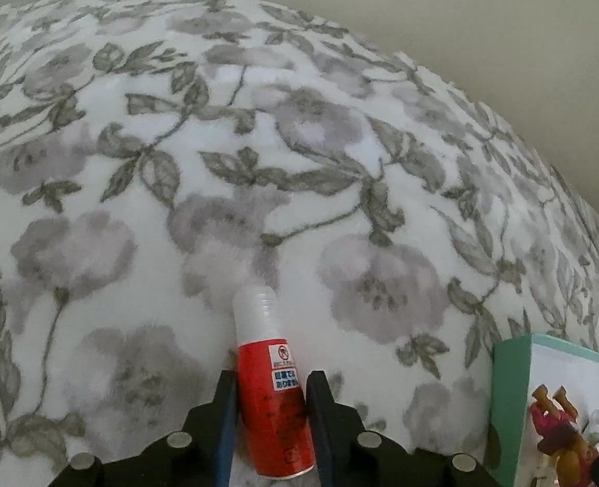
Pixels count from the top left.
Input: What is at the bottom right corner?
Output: a teal-edged box
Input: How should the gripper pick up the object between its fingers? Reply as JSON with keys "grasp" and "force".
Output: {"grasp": "close the fingers on both sides of the body", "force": "gentle"}
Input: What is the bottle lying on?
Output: a floral fabric
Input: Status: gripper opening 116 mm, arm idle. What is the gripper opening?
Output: 116 mm
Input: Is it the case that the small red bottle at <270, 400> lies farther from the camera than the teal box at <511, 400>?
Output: no
